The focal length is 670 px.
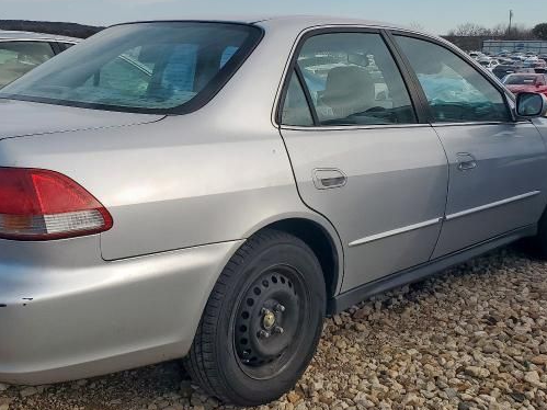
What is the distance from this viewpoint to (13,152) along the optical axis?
75.7 inches

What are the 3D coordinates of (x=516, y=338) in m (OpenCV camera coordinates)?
(1.18, 0.65, 3.44)

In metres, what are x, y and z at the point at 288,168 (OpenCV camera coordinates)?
(0.06, -0.14, 2.55)

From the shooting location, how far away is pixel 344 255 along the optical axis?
2.88m

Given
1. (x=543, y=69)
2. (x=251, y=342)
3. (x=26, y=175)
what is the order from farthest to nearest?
1. (x=543, y=69)
2. (x=251, y=342)
3. (x=26, y=175)

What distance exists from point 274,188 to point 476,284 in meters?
2.13

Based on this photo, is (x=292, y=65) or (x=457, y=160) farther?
(x=457, y=160)

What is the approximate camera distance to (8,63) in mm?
4855

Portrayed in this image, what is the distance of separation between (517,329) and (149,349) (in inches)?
82.8

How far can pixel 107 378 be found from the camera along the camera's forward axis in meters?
2.78

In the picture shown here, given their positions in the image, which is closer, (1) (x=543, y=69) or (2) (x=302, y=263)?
(2) (x=302, y=263)

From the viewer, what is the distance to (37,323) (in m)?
1.92

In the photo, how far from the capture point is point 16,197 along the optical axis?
6.22 ft

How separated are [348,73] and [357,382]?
135 cm

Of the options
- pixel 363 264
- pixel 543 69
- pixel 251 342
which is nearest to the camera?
pixel 251 342

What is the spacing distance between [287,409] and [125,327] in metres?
0.87

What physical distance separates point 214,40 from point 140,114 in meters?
0.63

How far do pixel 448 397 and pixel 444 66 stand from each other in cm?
179

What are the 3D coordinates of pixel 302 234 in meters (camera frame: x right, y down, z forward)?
(0.11, 0.12, 2.75)

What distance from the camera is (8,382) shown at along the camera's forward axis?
2.03 m

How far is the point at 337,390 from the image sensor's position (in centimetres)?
282

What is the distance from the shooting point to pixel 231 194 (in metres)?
2.33

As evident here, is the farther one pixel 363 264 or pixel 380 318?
pixel 380 318
